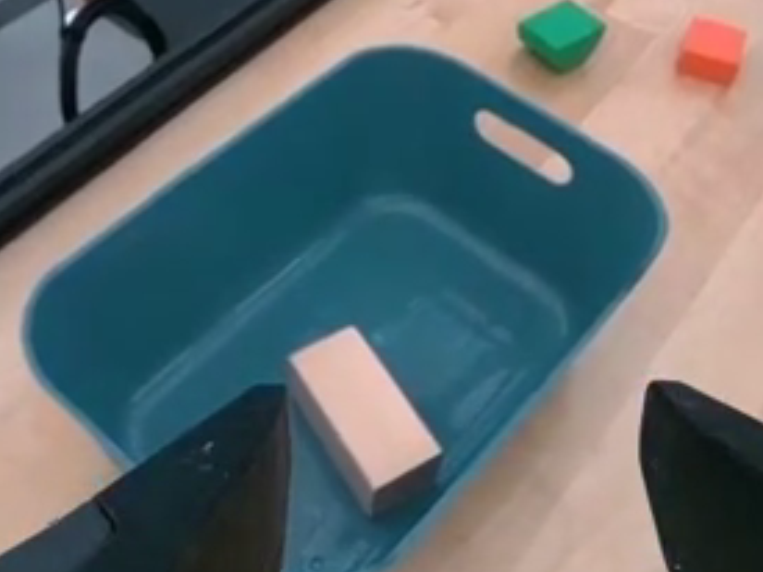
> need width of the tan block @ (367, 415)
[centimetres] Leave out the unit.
3.6
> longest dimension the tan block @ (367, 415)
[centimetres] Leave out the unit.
6.8
